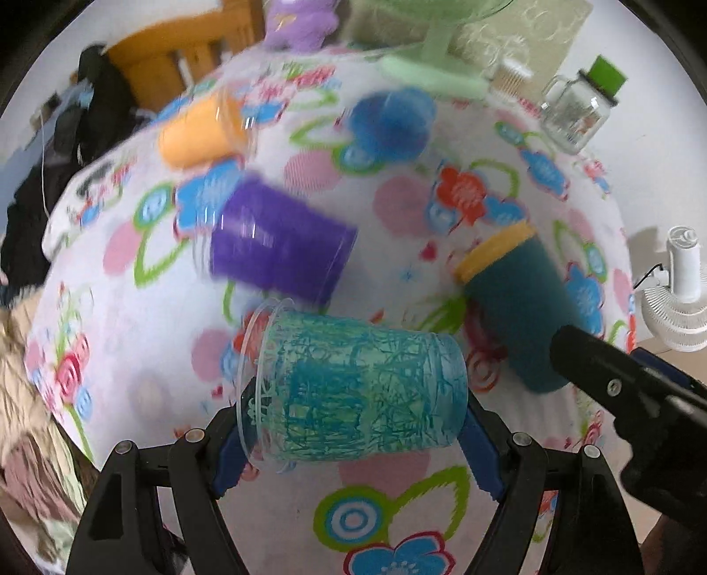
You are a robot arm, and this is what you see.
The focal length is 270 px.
[request] Depth of the point at (507, 116) minus depth of the point at (485, 235)?
[reply] Behind the point at (485, 235), at a greater camera distance, sits the point at (507, 116), by 2.8 inches.
[request] depth of the point at (534, 382)
[reply] From the lens, the point at (534, 382) is about 5.7 inches away.
[request] Please compare the point at (395, 207) and the point at (550, 263) and say which is nearer to the camera.
[reply] Between the point at (395, 207) and the point at (550, 263), the one more in the foreground is the point at (550, 263).
[request] Could you work out the distance between the point at (507, 116) and the point at (534, 382)?
[reply] The 3D distance between the point at (507, 116) and the point at (534, 382) comes to 14.6 inches.
